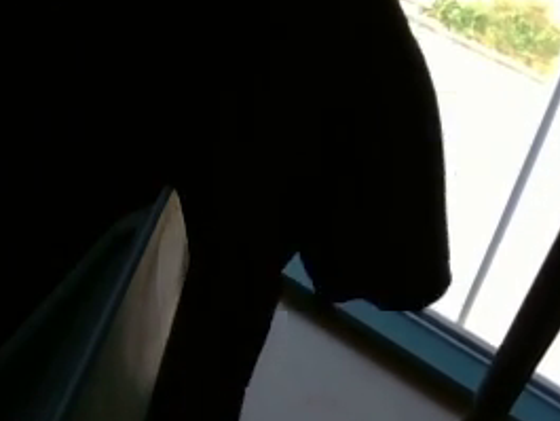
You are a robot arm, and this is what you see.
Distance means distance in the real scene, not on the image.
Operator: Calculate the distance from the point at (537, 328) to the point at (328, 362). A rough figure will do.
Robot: 3 ft
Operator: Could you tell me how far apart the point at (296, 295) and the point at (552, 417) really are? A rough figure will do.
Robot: 2 ft
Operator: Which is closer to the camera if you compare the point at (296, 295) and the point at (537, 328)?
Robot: the point at (537, 328)
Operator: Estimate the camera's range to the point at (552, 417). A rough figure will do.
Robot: 4 ft
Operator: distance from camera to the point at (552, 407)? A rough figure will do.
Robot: 4 ft
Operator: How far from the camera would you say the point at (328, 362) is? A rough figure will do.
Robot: 4 ft
